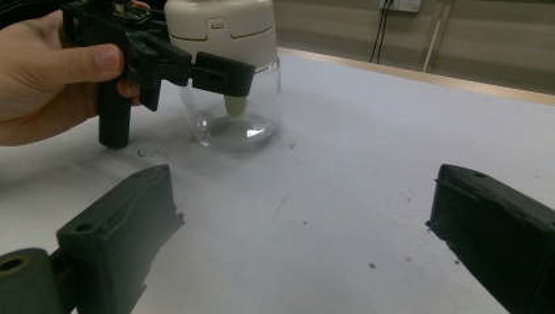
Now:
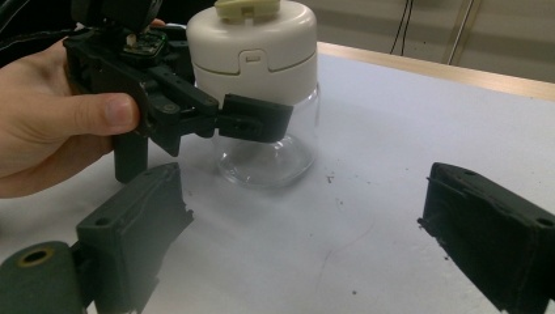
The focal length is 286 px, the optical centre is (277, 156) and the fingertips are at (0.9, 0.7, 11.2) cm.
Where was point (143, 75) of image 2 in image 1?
[129, 30]
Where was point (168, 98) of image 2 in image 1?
[149, 47]
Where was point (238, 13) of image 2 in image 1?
out of view
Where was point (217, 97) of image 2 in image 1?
[190, 52]
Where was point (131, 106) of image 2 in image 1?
[118, 54]
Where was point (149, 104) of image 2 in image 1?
[133, 48]
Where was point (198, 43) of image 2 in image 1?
[173, 15]
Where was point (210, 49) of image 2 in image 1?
[182, 19]
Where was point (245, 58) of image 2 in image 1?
[211, 25]
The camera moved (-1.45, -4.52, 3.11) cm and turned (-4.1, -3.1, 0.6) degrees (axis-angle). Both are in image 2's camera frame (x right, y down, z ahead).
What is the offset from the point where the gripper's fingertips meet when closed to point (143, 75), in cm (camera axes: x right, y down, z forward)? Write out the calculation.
Match in image 1: (129, 30)
Lens distortion: small
Corrected for the turn = (129, 30) rotated by (4.1, 3.1, -0.6) degrees = (142, 10)
Disparity in y = 10 − 75 = -65 px
Pixels from centre = 10 − 156 = -146 px
Depth = (focal length × move down − pixels from centre × move ahead) ÷ disparity = (286 × (-4.52) − (-146) × 3.11) ÷ (-65) = (-1292.72 − (-454.06)) ÷ (-65) = -838.66 ÷ (-65) = 12.9 cm
Right of the camera = (x − centre x) × depth ÷ focal length = (143 − 277) × 12.9 ÷ 286 = -6.0 cm
Down from the camera = (y − centre y) × depth ÷ focal length = (75 − 156) × 12.9 ÷ 286 = -3.7 cm
Offset = (right, down, depth) − fingertips = (-6.0, -3.7, 12.9) − (0.9, 0.7, 11.2) = (-6.9, -4.4, 1.7) cm
Between the fingers? no
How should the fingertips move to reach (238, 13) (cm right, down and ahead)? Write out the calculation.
Match in image 1: out of view, so can't triangulate
Estimated depth ≈ 14.9 cm
Right of the camera = (x − centre x) × depth ÷ focal length = (238 − 277) × 14.9 ÷ 286 = -2.0 cm
Down from the camera = (y − centre y) × depth ÷ focal length = (13 − 156) × 14.9 ÷ 286 = -7.5 cm
Offset = (right, down, depth) − fingertips = (-2.0, -7.5, 14.9) − (0.9, 0.7, 11.2) = (-2.9, -8.2, 3.7) cm
Between the fingers? no
